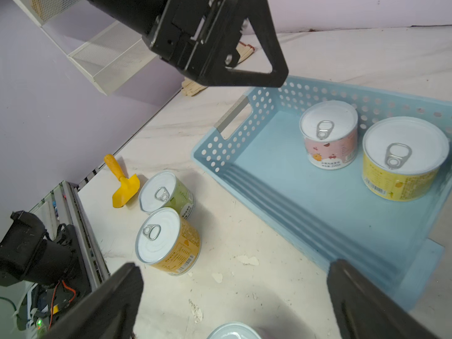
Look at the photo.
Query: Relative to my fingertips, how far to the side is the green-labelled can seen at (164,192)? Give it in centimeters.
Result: Roughly 11.4 centimeters left.
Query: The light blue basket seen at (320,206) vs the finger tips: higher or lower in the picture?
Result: The light blue basket seen at (320,206) is higher in the picture.
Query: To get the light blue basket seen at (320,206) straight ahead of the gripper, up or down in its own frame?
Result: Move the gripper down.
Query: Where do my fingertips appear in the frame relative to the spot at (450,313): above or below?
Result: The fingertips appear above the spot at (450,313) in the frame.
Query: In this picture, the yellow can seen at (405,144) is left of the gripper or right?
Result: My answer: right.
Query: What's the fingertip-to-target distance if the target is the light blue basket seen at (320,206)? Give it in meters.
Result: approx 0.233 meters
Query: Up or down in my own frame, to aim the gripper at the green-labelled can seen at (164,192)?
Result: Move down.
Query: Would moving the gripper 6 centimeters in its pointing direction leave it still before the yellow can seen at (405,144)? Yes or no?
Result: Yes
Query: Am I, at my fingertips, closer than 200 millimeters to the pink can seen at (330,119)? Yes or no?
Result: No
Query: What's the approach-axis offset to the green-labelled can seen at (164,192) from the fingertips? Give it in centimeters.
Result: 21.9 centimeters.
